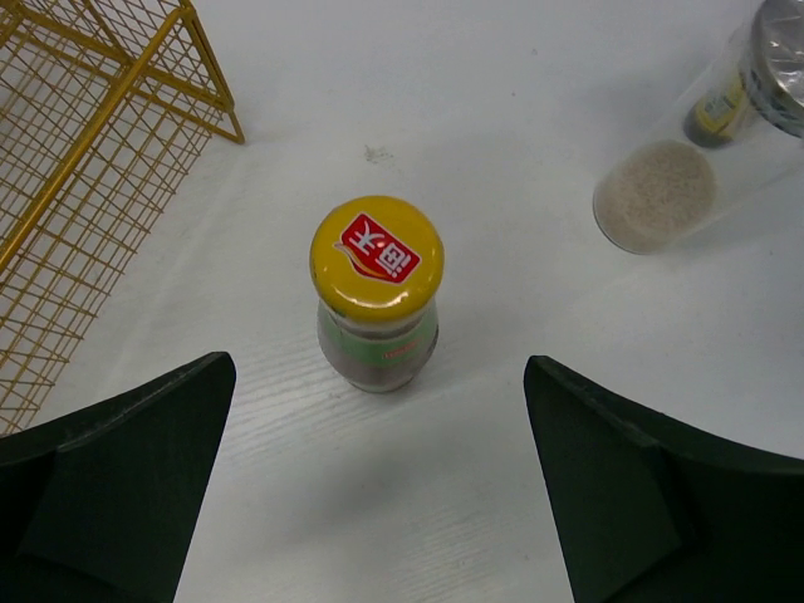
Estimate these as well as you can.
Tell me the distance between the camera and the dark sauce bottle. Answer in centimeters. 11.5
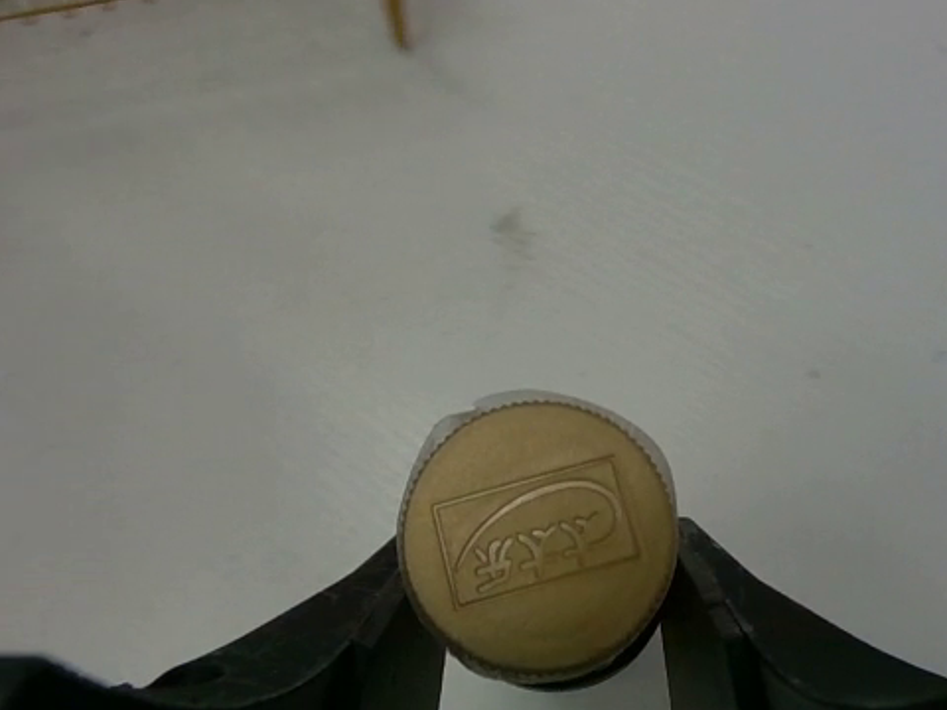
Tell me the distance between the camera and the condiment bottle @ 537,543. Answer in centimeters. 9.8
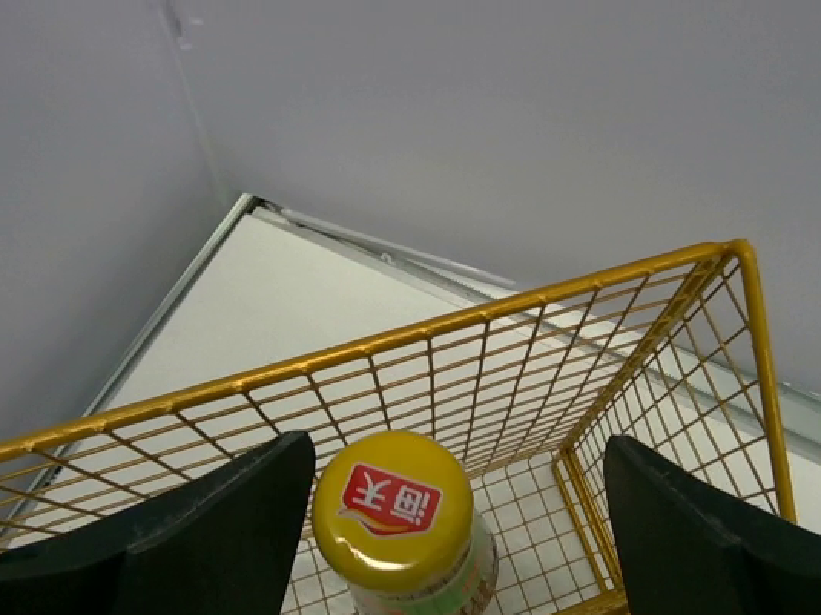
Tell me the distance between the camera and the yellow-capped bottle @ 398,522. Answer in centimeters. 12.0
